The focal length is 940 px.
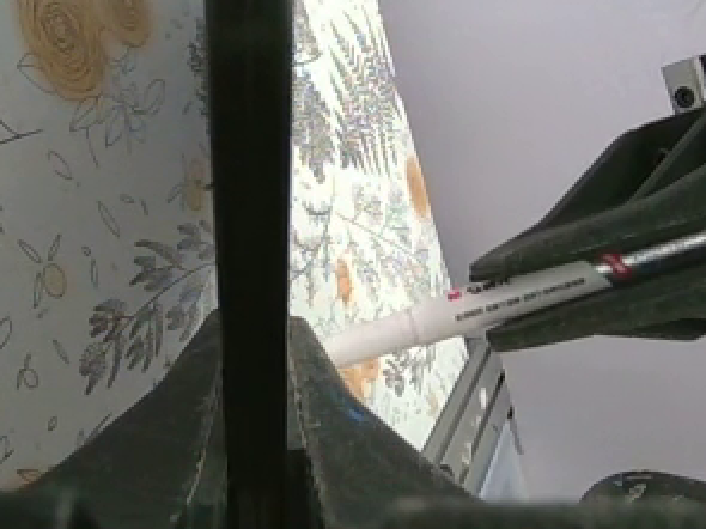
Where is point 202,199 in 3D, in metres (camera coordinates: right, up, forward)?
(-0.053, 0.023, 0.328)

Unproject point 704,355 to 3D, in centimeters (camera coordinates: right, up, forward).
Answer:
(24.3, -6.2, 67.6)

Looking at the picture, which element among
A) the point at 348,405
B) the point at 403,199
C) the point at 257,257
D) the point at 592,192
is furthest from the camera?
the point at 403,199

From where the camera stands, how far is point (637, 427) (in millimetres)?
707

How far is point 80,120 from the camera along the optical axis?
0.872 ft

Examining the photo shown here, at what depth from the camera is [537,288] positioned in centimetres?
21.6

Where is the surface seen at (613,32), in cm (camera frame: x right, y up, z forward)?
(16.9, 15.2, 62.2)

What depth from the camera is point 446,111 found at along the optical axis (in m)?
0.663

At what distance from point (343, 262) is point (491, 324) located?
0.240m

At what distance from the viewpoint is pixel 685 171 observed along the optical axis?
23.5cm

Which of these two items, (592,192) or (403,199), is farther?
(403,199)

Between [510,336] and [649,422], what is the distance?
52.4cm

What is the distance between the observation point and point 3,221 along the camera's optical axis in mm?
226

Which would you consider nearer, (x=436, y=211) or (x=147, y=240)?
(x=147, y=240)

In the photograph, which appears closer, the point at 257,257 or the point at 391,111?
the point at 257,257

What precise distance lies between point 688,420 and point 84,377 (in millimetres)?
549

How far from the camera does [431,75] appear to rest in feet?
2.159

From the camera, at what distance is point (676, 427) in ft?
2.292

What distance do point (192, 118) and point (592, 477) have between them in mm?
506

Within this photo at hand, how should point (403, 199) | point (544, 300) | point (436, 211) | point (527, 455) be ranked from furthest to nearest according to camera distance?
1. point (527, 455)
2. point (436, 211)
3. point (403, 199)
4. point (544, 300)

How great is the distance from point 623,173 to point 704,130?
2.2 centimetres

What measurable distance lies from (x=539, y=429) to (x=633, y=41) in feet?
0.963

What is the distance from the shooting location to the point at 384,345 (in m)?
0.222
